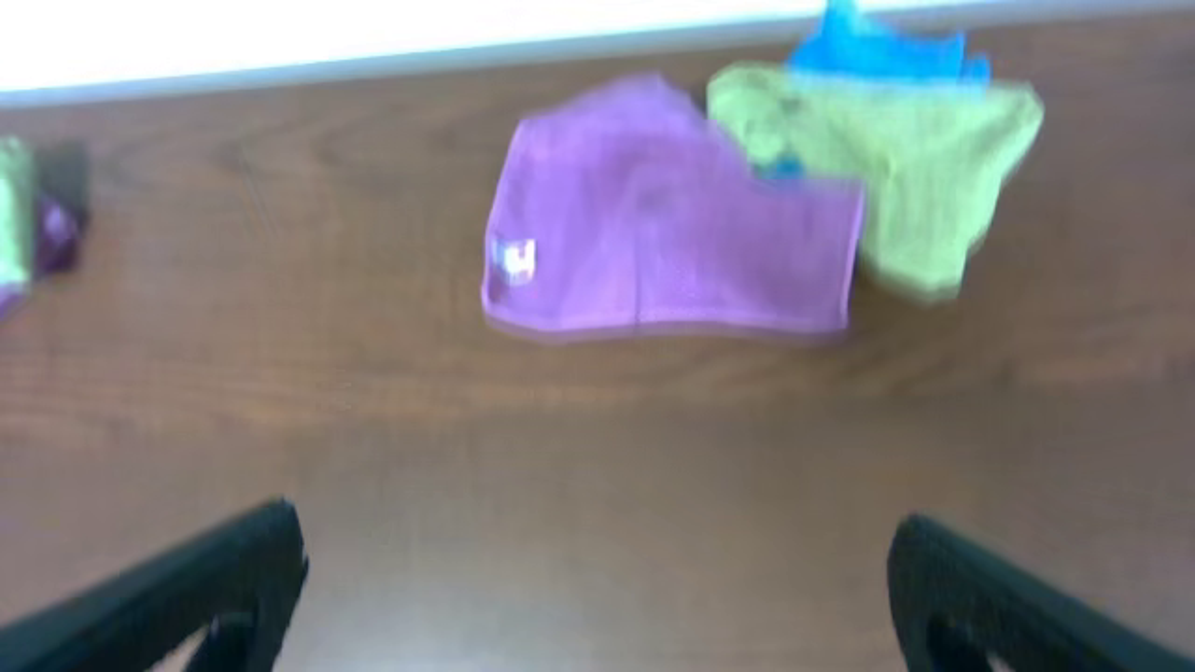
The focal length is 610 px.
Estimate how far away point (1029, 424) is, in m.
0.40
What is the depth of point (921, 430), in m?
0.40
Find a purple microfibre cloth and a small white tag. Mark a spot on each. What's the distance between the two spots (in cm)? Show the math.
Purple microfibre cloth: pixel (645, 241), depth ~ 46.5 cm
Small white tag: pixel (512, 252), depth ~ 47.4 cm
Gap in the image plane ~ 10.3 cm
Depth gap = 47.4 - 46.5 = 0.9 cm
Total distance = sqrt(gap in the image plane**2 + depth gap**2) = sqrt(10.3**2 + 0.9**2) = 10.3 cm
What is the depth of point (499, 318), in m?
0.46
